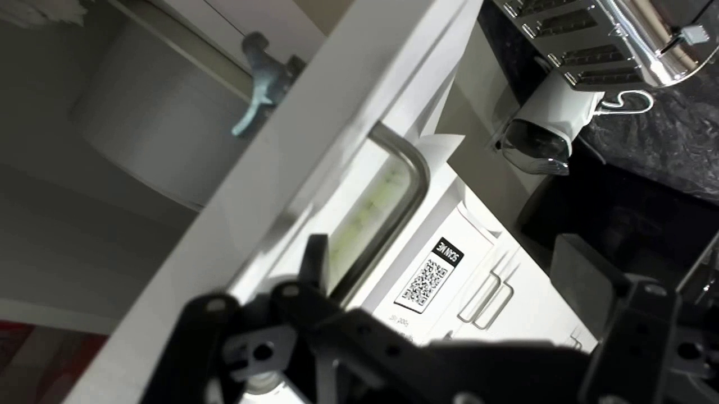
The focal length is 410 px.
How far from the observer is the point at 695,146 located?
3.343ft

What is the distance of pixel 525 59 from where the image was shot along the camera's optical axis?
107.8 cm

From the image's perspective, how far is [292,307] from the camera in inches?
4.24

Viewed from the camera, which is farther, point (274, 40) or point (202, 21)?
point (274, 40)

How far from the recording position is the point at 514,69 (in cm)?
107.9

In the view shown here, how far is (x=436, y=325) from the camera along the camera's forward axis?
2.360 ft

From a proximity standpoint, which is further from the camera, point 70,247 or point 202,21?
point 70,247

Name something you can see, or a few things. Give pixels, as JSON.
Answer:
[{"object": "handle", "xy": [413, 193]}]

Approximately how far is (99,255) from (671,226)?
153.2cm

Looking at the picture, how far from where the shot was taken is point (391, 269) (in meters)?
0.57

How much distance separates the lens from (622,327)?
0.303 ft

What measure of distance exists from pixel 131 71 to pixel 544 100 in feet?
3.10

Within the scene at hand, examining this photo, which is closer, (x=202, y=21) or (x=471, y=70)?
(x=202, y=21)

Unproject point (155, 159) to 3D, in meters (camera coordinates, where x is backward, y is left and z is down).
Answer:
(-0.357, 0.179, -0.037)

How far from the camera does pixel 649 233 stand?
1369 mm

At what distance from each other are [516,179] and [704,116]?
53.9cm

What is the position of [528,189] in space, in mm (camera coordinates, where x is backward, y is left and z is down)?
(-1456, -586, -46)

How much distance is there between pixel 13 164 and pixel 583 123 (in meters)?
1.12
